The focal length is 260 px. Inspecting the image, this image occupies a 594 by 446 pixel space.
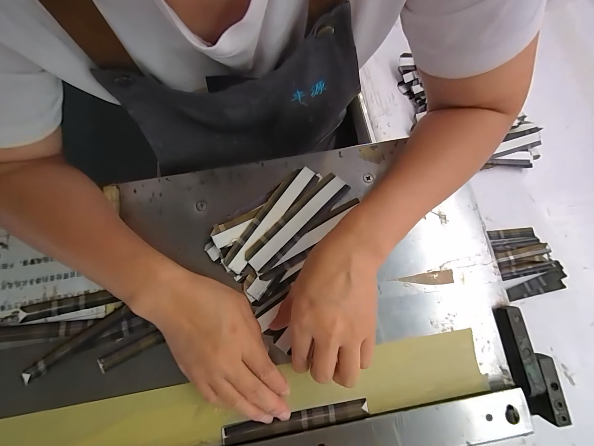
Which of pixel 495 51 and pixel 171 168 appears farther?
pixel 171 168

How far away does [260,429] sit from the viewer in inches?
9.85

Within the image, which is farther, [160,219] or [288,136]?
[288,136]

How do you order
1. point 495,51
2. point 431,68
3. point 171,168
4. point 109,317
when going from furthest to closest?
point 171,168 > point 109,317 > point 431,68 > point 495,51

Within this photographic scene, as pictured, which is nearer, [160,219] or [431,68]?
[431,68]

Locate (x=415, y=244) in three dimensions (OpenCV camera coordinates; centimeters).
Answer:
(13.4, 2.4, 29.4)

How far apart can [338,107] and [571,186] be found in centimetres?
44.3

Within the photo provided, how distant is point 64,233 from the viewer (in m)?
0.230

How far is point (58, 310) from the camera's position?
0.271 metres

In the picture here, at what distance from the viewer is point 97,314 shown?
10.78 inches

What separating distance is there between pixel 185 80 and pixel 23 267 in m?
0.267

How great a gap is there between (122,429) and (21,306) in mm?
165

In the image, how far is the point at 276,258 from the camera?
0.284 metres

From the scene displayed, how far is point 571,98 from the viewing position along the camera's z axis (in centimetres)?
48.4

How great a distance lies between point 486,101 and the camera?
0.246 m

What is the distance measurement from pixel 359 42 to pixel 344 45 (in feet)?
0.051

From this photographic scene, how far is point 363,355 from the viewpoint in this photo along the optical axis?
216 mm

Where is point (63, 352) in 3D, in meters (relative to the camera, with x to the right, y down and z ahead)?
(-0.235, 0.130, 0.261)

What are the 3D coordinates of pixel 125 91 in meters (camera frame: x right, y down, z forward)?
(-0.155, -0.118, 0.234)

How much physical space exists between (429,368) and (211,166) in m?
0.359

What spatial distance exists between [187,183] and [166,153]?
0.168 feet

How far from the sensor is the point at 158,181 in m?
0.307

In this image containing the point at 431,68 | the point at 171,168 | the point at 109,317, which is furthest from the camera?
the point at 171,168
